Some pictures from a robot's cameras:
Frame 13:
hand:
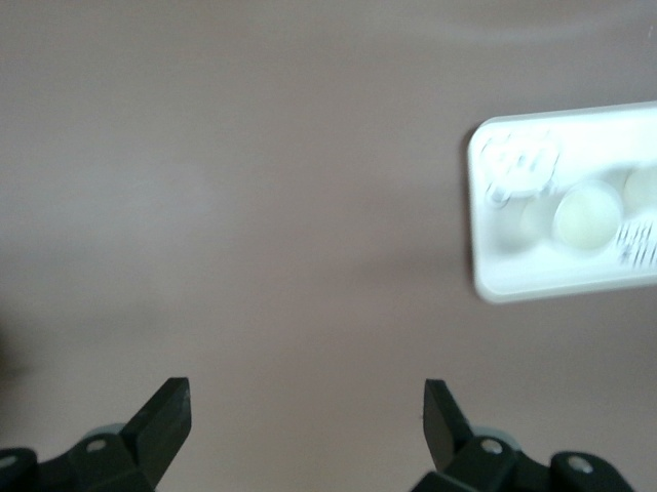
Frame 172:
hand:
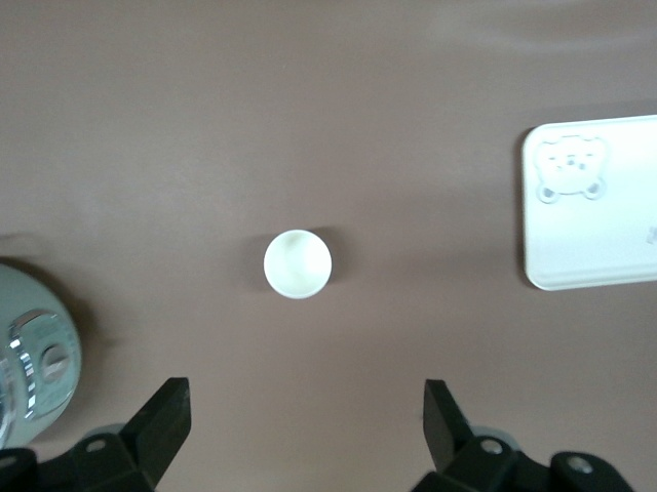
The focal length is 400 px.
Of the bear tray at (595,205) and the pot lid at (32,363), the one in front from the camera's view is the pot lid.
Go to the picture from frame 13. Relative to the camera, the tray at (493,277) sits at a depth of 50.3 cm.
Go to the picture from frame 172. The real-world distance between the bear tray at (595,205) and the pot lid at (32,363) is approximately 71.5 cm.
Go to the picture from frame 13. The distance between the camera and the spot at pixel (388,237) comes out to 49.2 cm.
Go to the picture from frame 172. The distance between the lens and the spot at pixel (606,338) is 56.3 cm.
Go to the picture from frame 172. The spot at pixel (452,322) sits 55.1 cm from the camera.
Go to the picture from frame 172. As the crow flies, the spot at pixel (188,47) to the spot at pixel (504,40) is 40.2 cm.
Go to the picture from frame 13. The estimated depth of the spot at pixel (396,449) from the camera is 52.8 cm.
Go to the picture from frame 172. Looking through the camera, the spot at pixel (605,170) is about 53.0 cm away.
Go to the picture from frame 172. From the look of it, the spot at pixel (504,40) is 50.7 cm from the camera.
